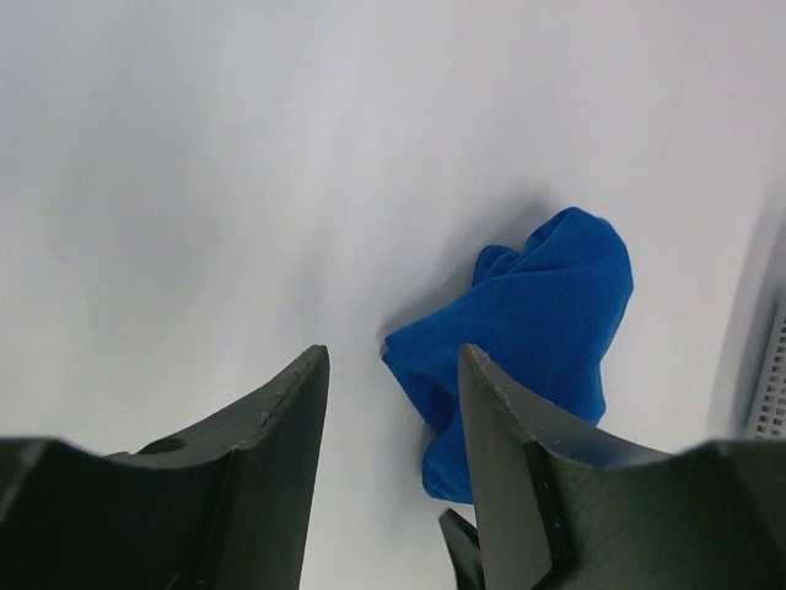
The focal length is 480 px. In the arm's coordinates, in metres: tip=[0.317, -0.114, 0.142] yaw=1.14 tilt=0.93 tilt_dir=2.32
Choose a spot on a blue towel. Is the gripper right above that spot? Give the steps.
Blue towel: at (542, 307)
Going straight down, the gripper lands at: (282, 317)
Offset right in the picture ≈ 0.150 m
Offset up in the picture ≈ 0.002 m
Picture right, in the arm's axes = (cos(yaw), sin(yaw)) = (cos(1.14), sin(1.14)) = (0.418, 0.909)
Picture up, in the arm's axes = (-sin(yaw), cos(yaw)) = (-0.909, 0.418)
Move = offset right · picture right + offset up · picture up = 0.150 · (0.418, 0.909) + 0.002 · (-0.909, 0.418) = (0.061, 0.137) m
Target = tip + move = (0.317, -0.114) + (0.061, 0.137) = (0.378, 0.023) m
Distance to move = √(0.061² + 0.137²) = 0.150 m
Lined up (within 0.02 m)? 0.150 ≥ 0.02, so no
